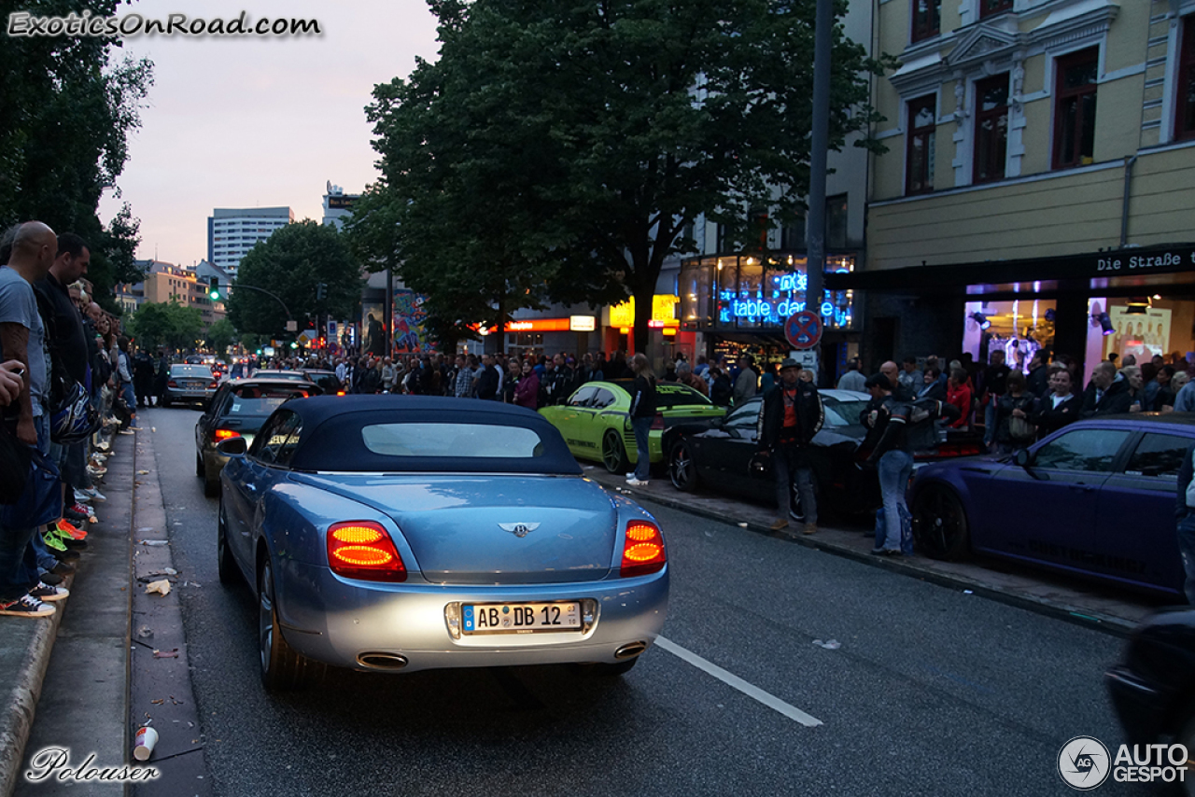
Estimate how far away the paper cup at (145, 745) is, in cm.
412.9
